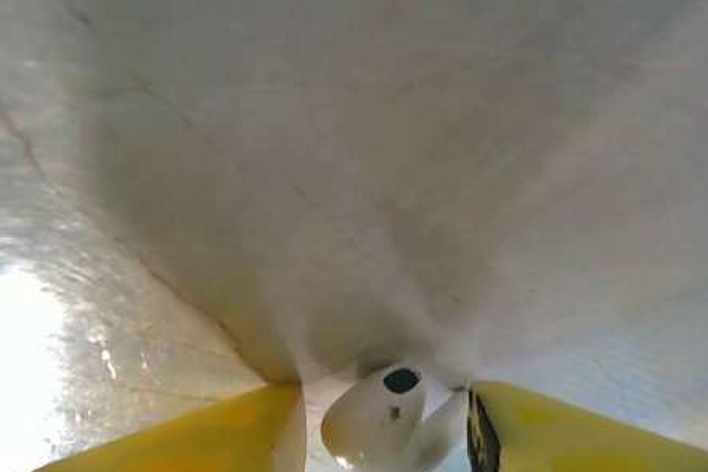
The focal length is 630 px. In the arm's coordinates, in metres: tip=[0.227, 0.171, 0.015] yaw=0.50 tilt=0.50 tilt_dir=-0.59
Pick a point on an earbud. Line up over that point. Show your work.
Earbud: at (387, 419)
Spot straight below the gripper: (386, 413)
Gap right in the picture ≈ 0.000 m
Gap up in the picture ≈ 0.006 m
Picture right, in the arm's axes = (cos(yaw), sin(yaw)) = (cos(0.50), sin(0.50)) = (0.878, 0.479)
Picture up, in the arm's axes = (-sin(yaw), cos(yaw)) = (-0.479, 0.878)
Move = gap right × picture right + gap up × picture up = 0.000 × (0.878, 0.479) + 0.006 × (-0.479, 0.878) = (-0.003, 0.005) m
Goal = tip + move = (0.227, 0.171) + (-0.003, 0.005) = (0.224, 0.176) m
Length of the move = √((-0.003)² + 0.005²) = 0.006 m
Lined up already (within 0.02 m)? 0.006 < 0.02, so yes
